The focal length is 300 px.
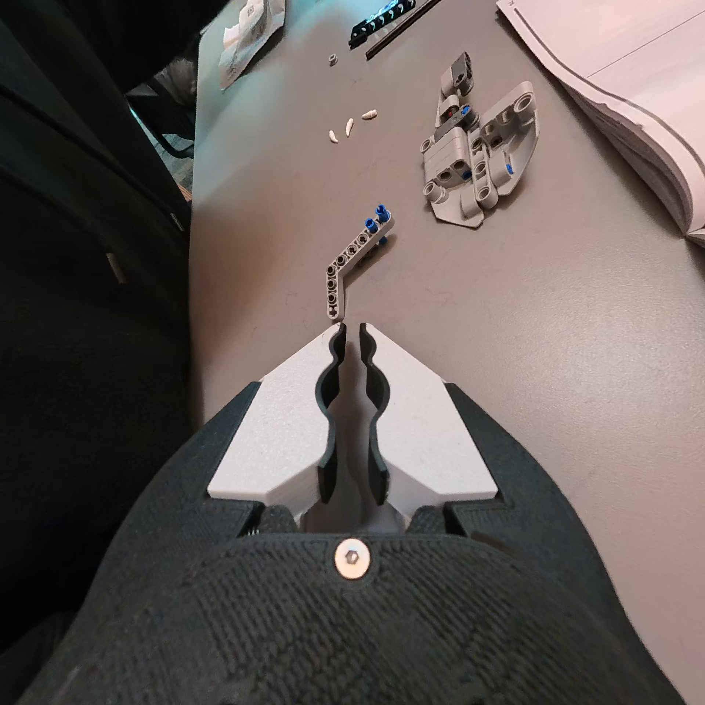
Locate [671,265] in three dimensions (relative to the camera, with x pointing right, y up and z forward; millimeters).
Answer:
(115, 31, 107)

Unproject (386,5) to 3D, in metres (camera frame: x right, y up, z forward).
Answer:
(0.028, 0.290, 0.247)

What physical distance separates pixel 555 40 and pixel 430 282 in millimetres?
142

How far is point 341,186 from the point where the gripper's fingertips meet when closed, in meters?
0.116

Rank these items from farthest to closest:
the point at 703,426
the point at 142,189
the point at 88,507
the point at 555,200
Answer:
1. the point at 142,189
2. the point at 88,507
3. the point at 555,200
4. the point at 703,426

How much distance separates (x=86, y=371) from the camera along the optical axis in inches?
6.48

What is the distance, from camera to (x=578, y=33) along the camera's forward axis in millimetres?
148

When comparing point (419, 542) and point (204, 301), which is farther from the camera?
point (204, 301)

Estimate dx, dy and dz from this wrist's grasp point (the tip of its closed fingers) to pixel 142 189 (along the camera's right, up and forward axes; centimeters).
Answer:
(-17.4, 12.0, 9.1)

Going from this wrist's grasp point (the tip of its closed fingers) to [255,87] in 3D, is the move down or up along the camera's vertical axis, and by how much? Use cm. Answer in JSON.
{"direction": "up", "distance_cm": 27.6}

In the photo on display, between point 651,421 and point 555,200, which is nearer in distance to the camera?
point 651,421

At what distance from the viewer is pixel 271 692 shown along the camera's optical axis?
0.122 feet

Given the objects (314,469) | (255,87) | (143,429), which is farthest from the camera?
(255,87)

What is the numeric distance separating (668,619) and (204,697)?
0.122 metres

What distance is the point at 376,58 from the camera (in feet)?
0.758

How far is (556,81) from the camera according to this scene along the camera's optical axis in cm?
15.0

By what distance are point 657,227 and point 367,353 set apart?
12.0cm

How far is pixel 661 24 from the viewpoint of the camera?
5.07 inches

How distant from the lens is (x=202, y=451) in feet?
0.236

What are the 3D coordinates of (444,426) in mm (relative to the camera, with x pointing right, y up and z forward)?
(25, -20, 79)

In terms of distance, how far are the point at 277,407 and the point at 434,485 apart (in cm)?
4.6

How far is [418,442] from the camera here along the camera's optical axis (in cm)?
7.5

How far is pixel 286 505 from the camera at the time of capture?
0.066 meters

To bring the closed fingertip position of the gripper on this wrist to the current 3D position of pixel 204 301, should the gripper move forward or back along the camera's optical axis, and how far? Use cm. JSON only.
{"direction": "forward", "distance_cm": 9.8}

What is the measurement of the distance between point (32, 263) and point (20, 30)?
0.558 feet

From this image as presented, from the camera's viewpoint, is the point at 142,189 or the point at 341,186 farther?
the point at 142,189

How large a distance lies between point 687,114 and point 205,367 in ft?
0.897
